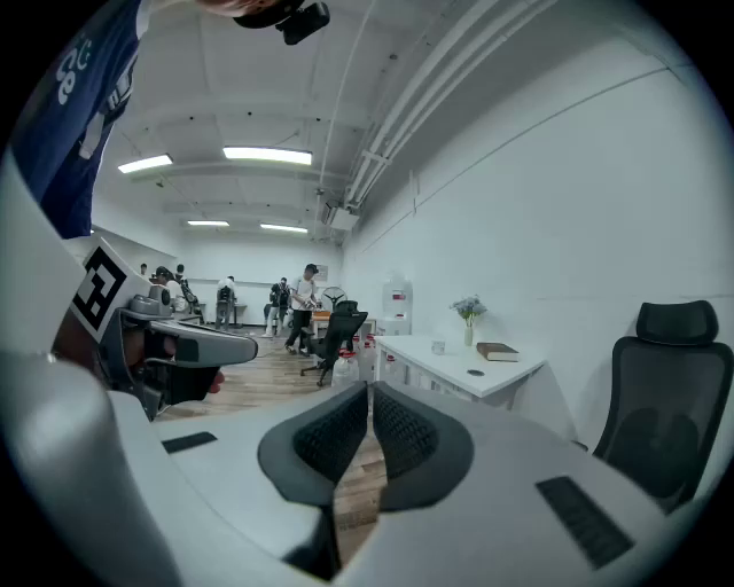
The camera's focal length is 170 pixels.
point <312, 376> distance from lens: 2.2 metres.
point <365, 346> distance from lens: 2.2 metres.
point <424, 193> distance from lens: 1.8 metres.
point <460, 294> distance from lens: 1.3 metres.
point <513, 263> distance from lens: 0.9 metres.
